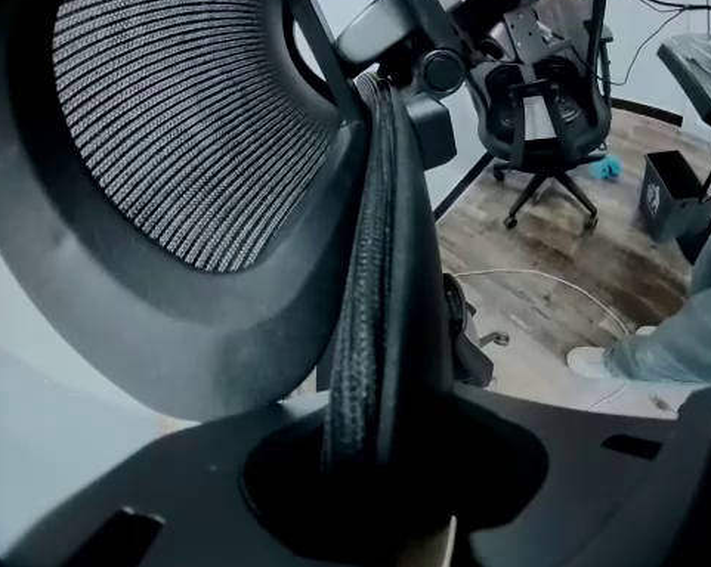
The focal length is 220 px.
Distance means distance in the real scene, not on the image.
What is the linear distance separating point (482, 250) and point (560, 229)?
394mm

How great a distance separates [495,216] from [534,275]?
1.309ft

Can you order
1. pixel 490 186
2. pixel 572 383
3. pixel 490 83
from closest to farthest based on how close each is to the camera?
pixel 490 83, pixel 572 383, pixel 490 186

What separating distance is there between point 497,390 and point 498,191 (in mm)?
1045

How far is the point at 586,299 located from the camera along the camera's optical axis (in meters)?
0.603

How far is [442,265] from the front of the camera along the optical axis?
3.653 feet

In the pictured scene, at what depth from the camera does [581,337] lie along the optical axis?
0.575 m

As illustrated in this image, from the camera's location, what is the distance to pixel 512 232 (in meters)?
0.916

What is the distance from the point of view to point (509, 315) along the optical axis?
0.799 meters

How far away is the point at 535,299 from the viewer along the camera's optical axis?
2.447ft

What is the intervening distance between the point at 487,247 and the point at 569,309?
1.584 feet

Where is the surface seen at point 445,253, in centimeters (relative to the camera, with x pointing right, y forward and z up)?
(48.3, 112.7, 16.3)

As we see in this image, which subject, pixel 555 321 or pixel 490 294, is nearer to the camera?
pixel 555 321

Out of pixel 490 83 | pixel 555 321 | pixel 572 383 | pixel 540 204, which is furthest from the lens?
pixel 540 204

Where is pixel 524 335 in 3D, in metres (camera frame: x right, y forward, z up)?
(0.662, 0.730, -0.219)

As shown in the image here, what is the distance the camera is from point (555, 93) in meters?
0.363

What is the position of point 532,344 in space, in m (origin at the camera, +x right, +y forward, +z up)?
(0.680, 0.694, -0.250)

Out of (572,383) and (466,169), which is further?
(466,169)

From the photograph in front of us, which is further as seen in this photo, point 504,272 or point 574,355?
point 504,272

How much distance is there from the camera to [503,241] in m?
0.932

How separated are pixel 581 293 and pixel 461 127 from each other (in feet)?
3.438

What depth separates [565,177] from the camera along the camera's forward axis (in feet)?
2.238

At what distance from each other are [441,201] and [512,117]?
2.216 ft
